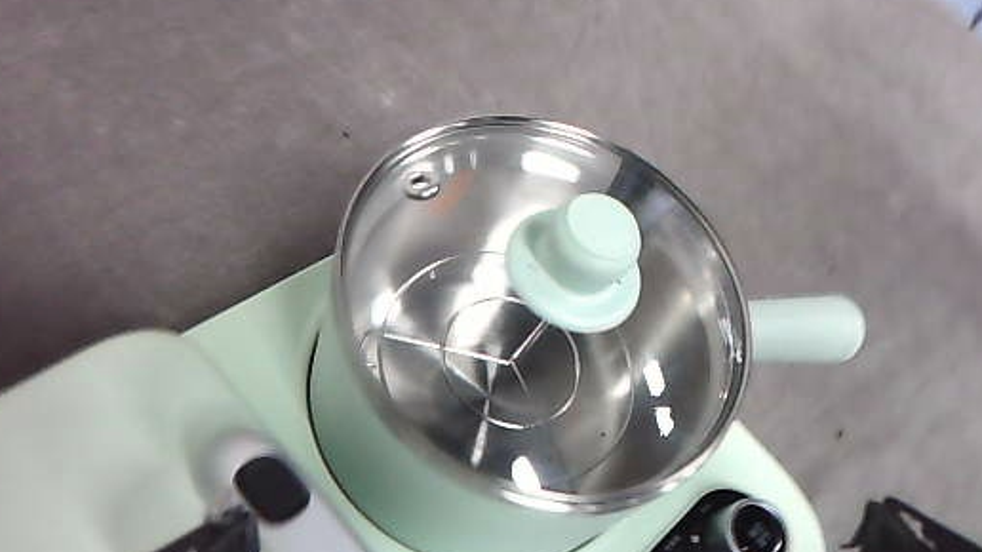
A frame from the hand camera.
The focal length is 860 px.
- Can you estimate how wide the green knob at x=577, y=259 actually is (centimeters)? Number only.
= 4.4
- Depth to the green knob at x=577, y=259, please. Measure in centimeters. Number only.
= 27.7
